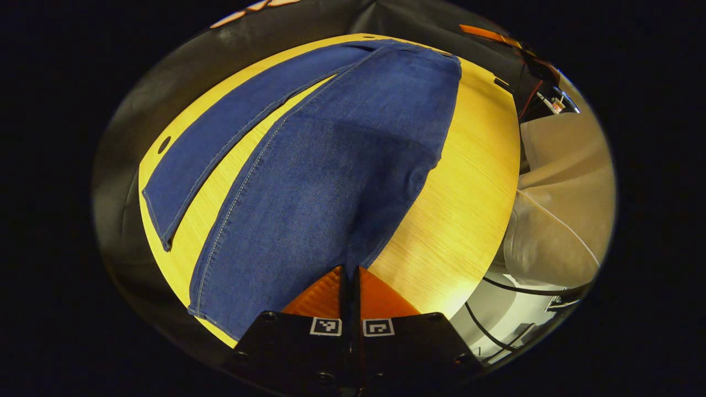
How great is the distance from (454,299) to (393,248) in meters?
0.099

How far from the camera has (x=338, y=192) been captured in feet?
0.539

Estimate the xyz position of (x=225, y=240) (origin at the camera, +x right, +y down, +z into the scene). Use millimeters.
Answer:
(-141, 48, 154)

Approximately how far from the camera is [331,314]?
7.7 centimetres

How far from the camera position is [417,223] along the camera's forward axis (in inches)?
6.28

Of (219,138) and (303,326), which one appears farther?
(219,138)

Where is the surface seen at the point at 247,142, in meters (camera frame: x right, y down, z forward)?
(-0.143, -0.093, 0.196)

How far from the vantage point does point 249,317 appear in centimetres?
12.6

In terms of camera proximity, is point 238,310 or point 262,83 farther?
point 262,83

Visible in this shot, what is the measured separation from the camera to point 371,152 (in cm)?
17.7

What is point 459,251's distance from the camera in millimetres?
151

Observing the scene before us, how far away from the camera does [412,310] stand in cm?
7.8

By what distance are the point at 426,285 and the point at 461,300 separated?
0.055 meters

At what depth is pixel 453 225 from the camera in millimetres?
158

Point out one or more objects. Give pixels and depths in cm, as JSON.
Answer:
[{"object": "yellow wooden table", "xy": [474, 182], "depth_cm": 16.9}]

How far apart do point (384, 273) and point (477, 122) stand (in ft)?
0.883

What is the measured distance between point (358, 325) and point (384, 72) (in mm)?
354
